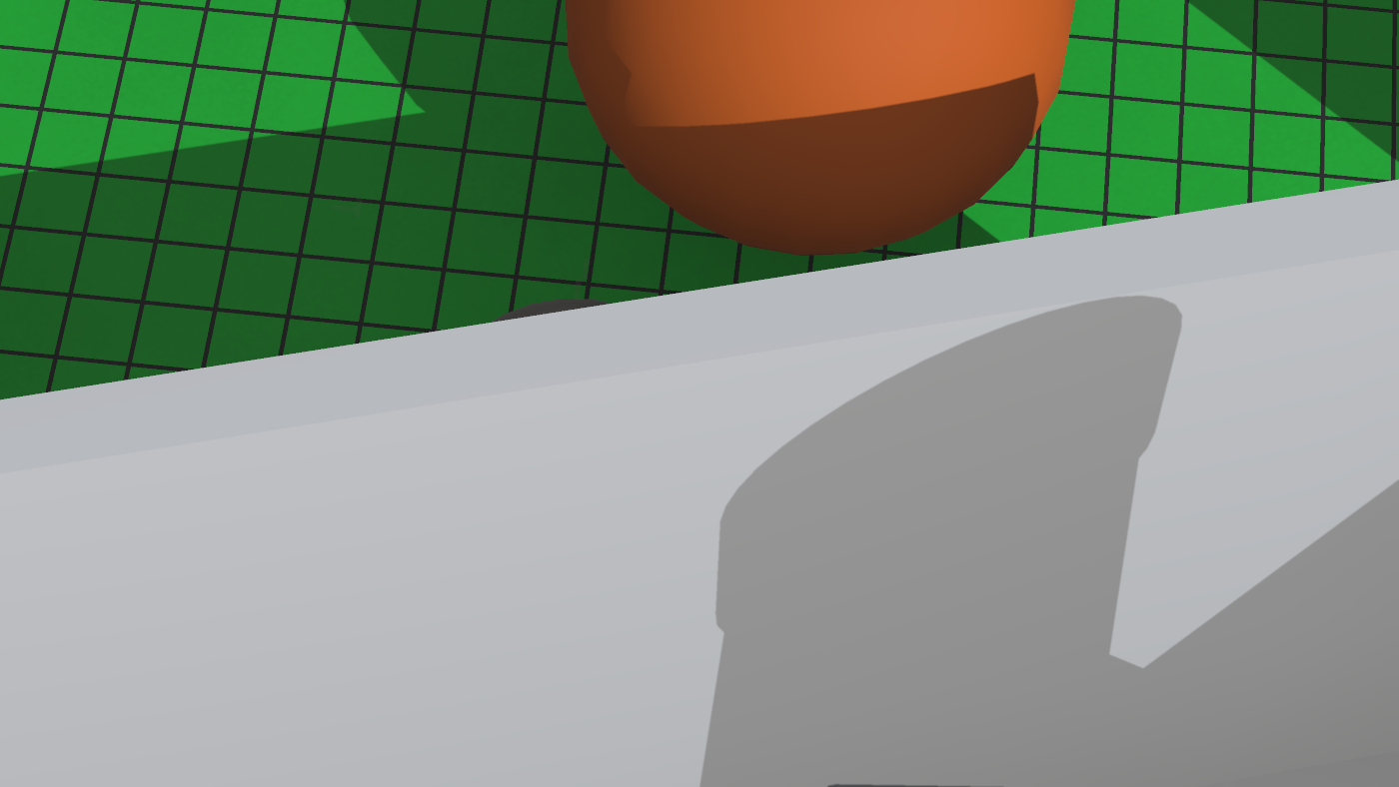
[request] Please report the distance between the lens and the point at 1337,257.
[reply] Estimated at 334 mm.
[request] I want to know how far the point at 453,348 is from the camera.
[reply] I'd estimate 328 mm.
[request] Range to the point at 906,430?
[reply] Depth: 346 mm.
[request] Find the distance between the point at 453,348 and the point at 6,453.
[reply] Estimated: 41 mm.
